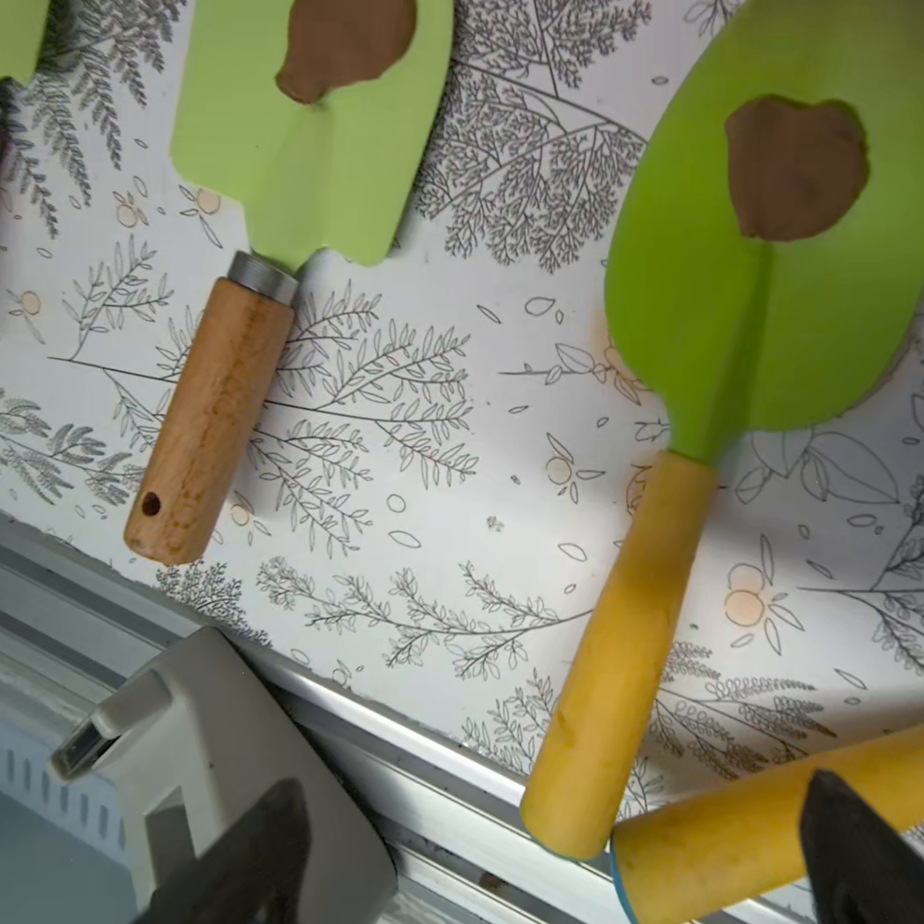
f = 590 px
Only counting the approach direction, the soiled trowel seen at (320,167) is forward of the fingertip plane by 5 inches.
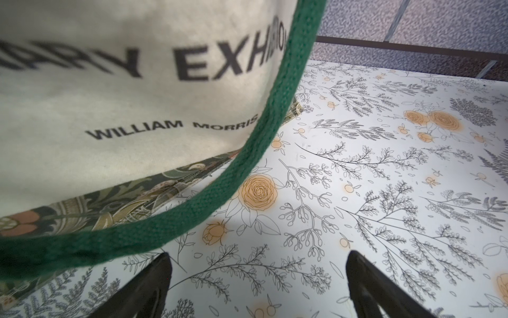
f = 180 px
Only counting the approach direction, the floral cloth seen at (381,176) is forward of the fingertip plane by 4 inches.
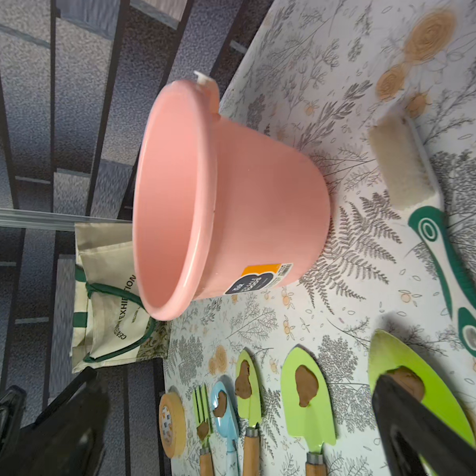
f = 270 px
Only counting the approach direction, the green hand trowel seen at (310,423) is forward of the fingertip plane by 5 inches.
